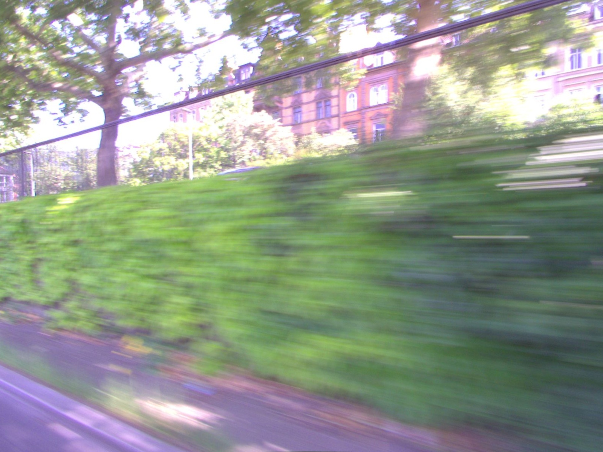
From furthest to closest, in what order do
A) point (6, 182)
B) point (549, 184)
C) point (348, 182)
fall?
point (6, 182)
point (348, 182)
point (549, 184)

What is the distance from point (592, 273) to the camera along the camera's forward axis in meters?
1.87

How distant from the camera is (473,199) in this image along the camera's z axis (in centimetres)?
219

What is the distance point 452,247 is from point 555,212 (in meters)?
0.59

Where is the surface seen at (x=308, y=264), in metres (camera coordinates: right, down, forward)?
(0.05, 0.30, 2.98)

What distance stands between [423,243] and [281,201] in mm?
1368

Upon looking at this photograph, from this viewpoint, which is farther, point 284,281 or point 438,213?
point 284,281

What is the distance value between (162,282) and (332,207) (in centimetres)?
234

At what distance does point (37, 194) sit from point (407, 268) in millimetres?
6625

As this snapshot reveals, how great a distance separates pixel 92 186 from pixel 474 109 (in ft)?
16.8

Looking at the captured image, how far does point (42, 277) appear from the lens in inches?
223

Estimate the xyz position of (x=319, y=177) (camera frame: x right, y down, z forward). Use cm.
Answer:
(15, -39, 305)

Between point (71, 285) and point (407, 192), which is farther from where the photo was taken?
point (71, 285)

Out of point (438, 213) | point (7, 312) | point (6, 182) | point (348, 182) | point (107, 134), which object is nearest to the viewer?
point (438, 213)

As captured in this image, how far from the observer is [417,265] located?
2.22 meters

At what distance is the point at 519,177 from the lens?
6.62 feet

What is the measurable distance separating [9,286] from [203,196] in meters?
5.05

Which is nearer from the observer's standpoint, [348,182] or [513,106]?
[513,106]

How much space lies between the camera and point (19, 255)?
6.11 metres

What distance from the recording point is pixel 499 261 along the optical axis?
208 cm

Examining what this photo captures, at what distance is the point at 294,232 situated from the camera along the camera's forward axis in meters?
3.12

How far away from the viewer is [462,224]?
88.3 inches

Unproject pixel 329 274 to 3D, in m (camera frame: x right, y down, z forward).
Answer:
(0.22, 0.36, 2.80)
